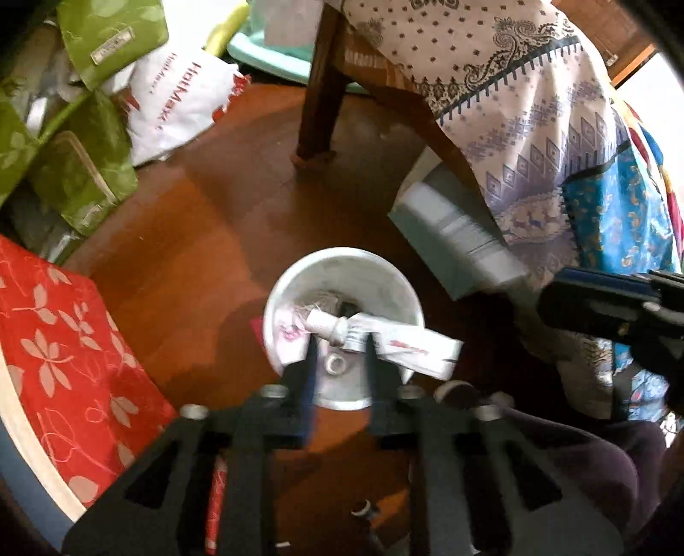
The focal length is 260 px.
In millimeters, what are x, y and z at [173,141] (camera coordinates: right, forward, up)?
(-394, 456, 312)

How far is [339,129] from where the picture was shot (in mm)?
605

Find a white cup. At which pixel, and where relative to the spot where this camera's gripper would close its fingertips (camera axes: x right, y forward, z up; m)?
(343,299), offset (0.002, 0.324, -0.006)

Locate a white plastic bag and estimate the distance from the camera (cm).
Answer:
(179, 98), 38.5 cm

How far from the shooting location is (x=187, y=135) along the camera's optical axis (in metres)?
0.477

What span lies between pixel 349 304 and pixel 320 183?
27.4cm

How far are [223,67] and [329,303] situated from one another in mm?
586

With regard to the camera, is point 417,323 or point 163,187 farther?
point 163,187

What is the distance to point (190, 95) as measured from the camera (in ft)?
1.316

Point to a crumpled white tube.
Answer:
(384, 338)

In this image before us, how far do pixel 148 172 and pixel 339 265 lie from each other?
1.724ft

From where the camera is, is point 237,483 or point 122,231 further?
point 122,231

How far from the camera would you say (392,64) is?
0.205 m

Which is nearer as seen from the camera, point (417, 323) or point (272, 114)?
point (417, 323)

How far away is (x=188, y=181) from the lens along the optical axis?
1.567 ft

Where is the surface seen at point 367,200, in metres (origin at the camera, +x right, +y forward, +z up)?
(0.054, 0.566, 0.168)

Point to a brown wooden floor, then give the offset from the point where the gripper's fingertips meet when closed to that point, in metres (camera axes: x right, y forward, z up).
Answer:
(222,223), offset (-0.240, 0.346, 0.141)

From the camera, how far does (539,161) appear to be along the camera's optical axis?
159mm

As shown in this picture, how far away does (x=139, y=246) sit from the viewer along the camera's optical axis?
1.377 feet

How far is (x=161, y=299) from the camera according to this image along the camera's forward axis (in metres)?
0.413

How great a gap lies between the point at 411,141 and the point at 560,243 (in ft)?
1.923
